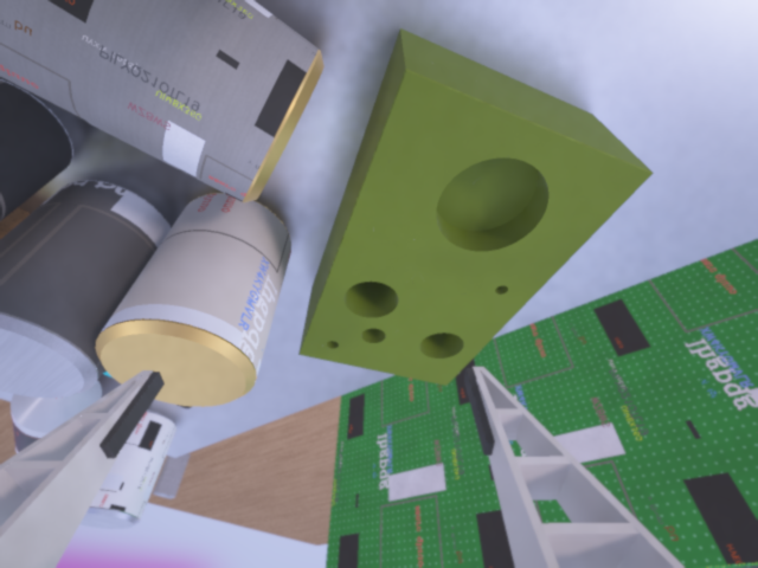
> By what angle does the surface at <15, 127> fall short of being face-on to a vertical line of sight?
Around 90°
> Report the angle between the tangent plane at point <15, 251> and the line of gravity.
Around 0°
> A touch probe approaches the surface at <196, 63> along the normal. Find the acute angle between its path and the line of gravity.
Around 33°
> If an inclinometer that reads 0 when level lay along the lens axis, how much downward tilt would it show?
Around 45°
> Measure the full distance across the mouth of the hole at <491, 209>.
Around 5 centimetres
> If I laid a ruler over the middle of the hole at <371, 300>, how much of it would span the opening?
Around 3 centimetres
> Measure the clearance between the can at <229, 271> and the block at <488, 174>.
Around 2 centimetres
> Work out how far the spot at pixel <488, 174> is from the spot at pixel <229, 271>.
Around 14 centimetres
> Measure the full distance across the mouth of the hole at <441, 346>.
Around 3 centimetres
